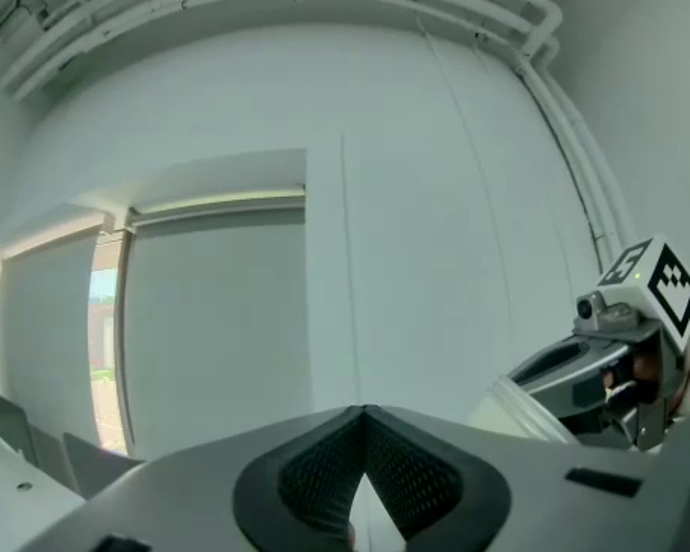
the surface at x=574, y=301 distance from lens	52.7 centimeters
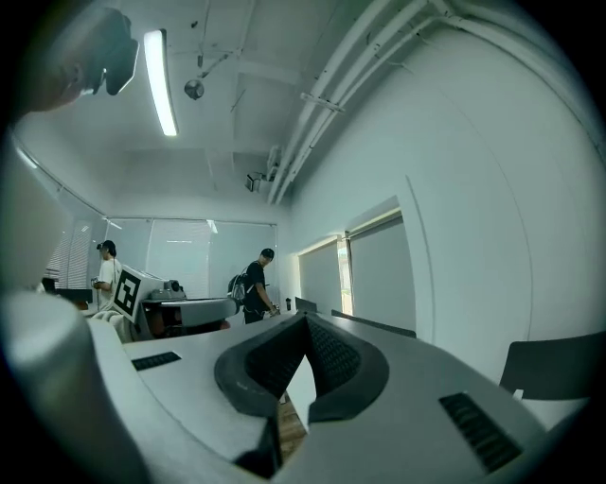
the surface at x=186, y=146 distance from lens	192.5 centimeters
